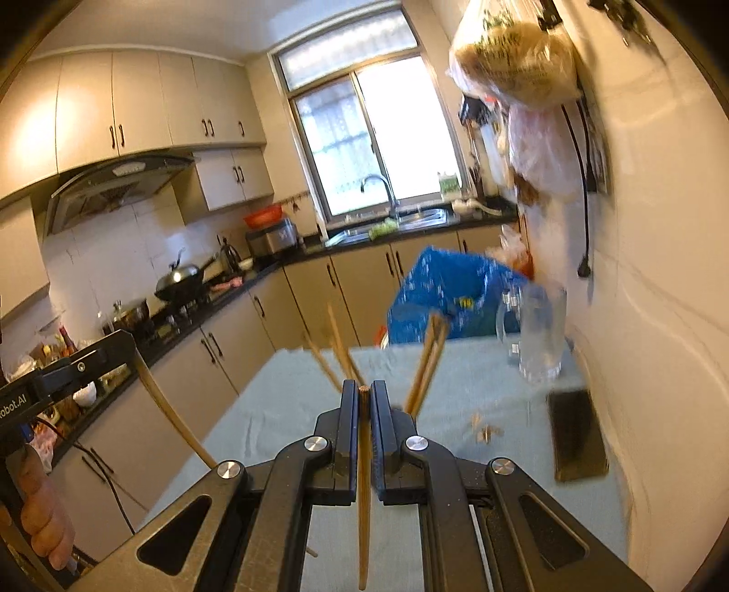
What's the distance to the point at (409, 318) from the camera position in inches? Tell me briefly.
Estimated at 31.6 inches.
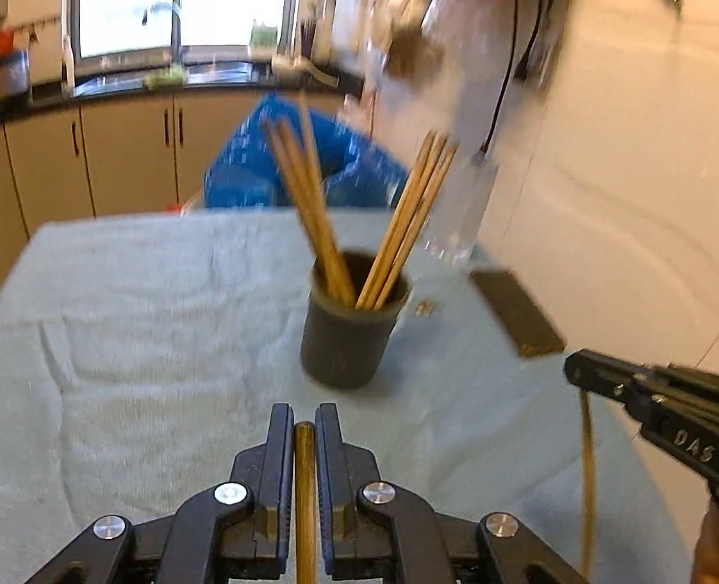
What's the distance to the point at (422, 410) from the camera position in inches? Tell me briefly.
Estimated at 13.7 inches.
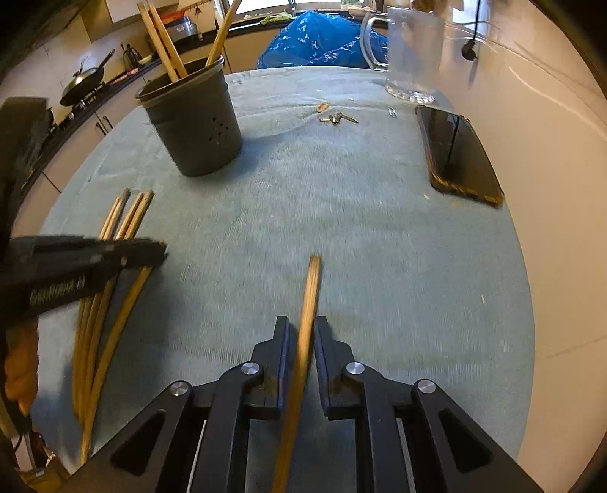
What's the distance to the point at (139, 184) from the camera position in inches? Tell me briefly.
Estimated at 8.3 inches.
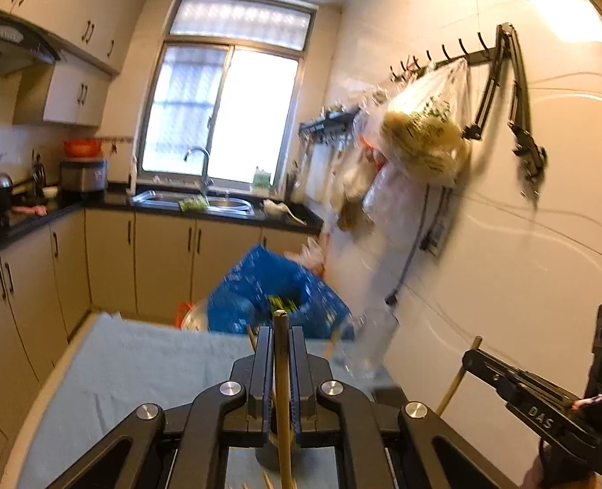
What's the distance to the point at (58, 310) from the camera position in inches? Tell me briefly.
Estimated at 37.7 inches.
